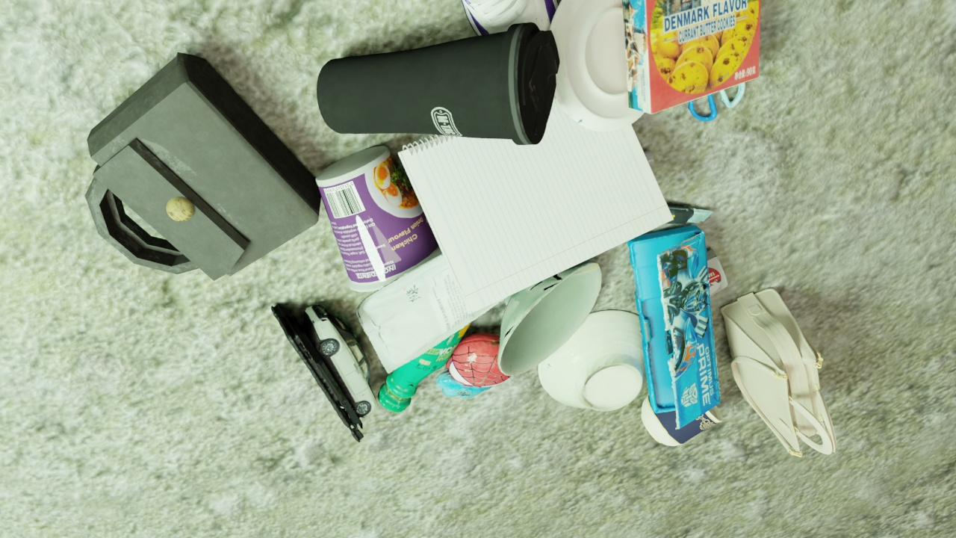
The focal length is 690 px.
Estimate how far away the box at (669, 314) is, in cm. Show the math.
Endpoints: (665, 229), (690, 422)
Actual size ≈ 24.2 cm
Size in the image = √((690 - 665)² + (422 - 229)²) = 195 px
Depth = focal length × actual size / size in the image = 690 × 24.2 / 195 = 85.6 cm
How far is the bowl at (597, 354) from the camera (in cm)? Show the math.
Endpoints: (537, 366), (643, 366)
Actual size ≈ 14.6 cm
Size in the image = 643 - 537 = 106 px
Depth = focal length × actual size / size in the image = 690 × 14.6 / 106 = 95.0 cm
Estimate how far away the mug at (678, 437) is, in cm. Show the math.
Endpoints: (641, 410), (721, 421)
Actual size ≈ 11.7 cm
Size in the image = √((721 - 641)² + (421 - 410)²) = 81 px
Depth = focal length × actual size / size in the image = 690 × 11.7 / 81 = 99.7 cm
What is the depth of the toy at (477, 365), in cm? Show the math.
Endpoints: (436, 377), (509, 376)
Actual size ≈ 9.6 cm
Size in the image = √((509 - 436)² + (377 - 376)²) = 73 px
Depth = focal length × actual size / size in the image = 690 × 9.6 / 73 = 90.7 cm
